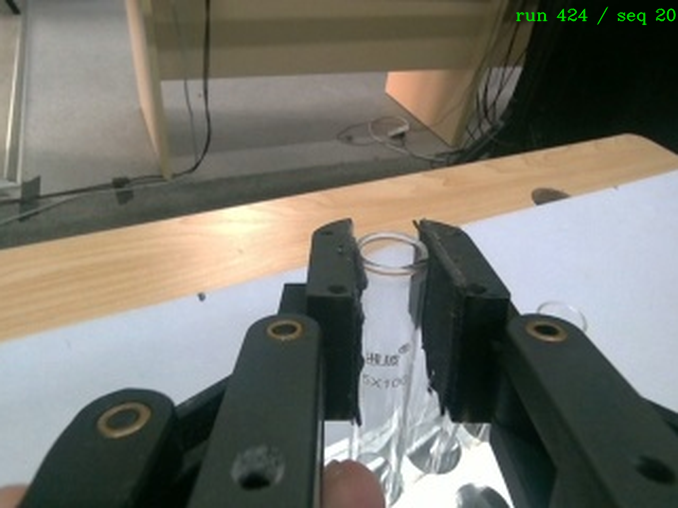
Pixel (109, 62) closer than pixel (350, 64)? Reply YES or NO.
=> NO
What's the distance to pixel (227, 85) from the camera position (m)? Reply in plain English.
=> Depth: 2.17 m.
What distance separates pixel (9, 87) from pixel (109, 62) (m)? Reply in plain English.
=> It's about 0.47 m.
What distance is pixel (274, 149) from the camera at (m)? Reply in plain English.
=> Maybe 1.77 m.
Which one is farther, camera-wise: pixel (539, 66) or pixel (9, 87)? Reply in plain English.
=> Pixel (9, 87) is farther.
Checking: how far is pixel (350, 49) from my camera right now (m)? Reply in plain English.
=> The camera is 1.53 m from pixel (350, 49).
